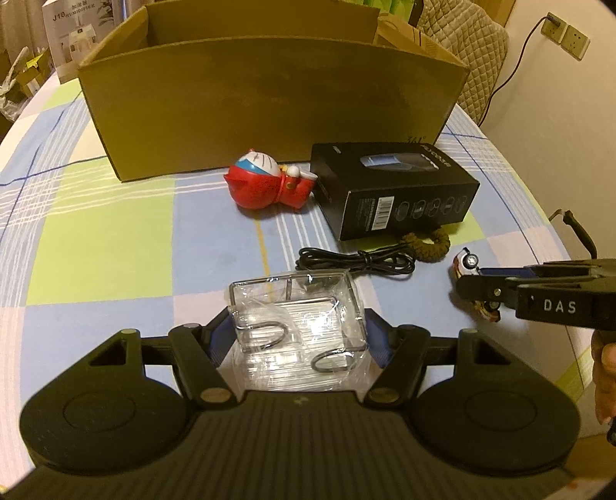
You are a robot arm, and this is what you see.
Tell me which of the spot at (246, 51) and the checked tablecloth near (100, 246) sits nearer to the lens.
spot at (246, 51)
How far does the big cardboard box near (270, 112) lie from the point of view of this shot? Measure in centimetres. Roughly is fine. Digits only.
21
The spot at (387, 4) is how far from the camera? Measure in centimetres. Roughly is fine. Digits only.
42
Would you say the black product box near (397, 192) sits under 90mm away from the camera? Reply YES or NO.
NO.
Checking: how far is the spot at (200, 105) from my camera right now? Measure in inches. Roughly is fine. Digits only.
7
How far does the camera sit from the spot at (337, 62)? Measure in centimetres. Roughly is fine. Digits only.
18
